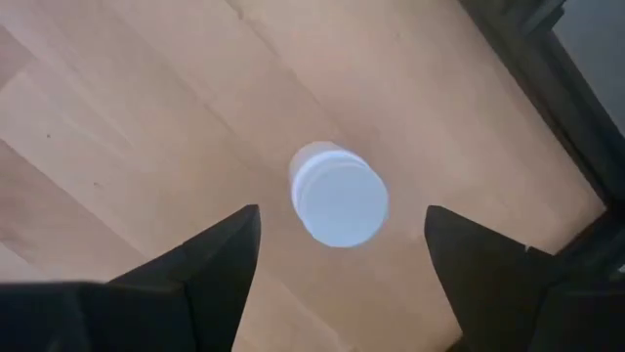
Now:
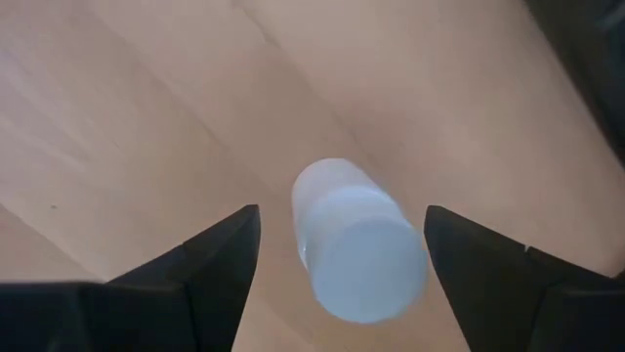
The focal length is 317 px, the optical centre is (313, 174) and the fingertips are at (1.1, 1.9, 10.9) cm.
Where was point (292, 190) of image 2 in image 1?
[289, 167]
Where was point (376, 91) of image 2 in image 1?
[354, 89]
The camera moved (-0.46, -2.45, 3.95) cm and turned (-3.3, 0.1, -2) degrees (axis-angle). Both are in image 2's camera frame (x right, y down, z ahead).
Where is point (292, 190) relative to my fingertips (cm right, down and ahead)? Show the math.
In image 1: (289, 167)
Lens distortion: small
Without the rotation = (289, 167) rotated by (3.3, -0.1, 2) degrees = (289, 148)
Disparity in y = 148 - 190 = -42 px
Pixels from centre = 148 - 174 = -26 px
Depth = (focal length · move down - pixels from centre · move ahead) / disparity = (317 · (-2.45) - (-26) · 3.95) / (-42) = (-776.65 - (-102.7)) / (-42) = -673.95 / (-42) = 16.0 cm
Right of the camera = (x - centre x) · depth / focal length = (292 - 313) · 16.0 / 317 = -1.1 cm
Down from the camera = (y - centre y) · depth / focal length = (190 - 174) · 16.0 / 317 = 0.8 cm
Offset = (right, down, depth) - fingertips = (-1.1, 0.8, 16.0) - (1.1, 1.9, 10.9) = (-2.2, -1.1, 5.1) cm
Between the fingers? no
